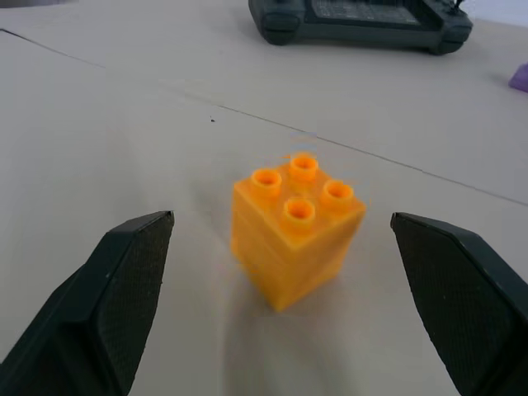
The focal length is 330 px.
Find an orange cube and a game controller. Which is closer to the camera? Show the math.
Orange cube: pixel (293, 228), depth ~ 9.8 cm
Game controller: pixel (363, 18), depth ~ 31.3 cm
Comparison: 9.8 < 31.3
Closer to the camera: orange cube
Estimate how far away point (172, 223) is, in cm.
10.2
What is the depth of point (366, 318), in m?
0.115
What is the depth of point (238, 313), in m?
0.114
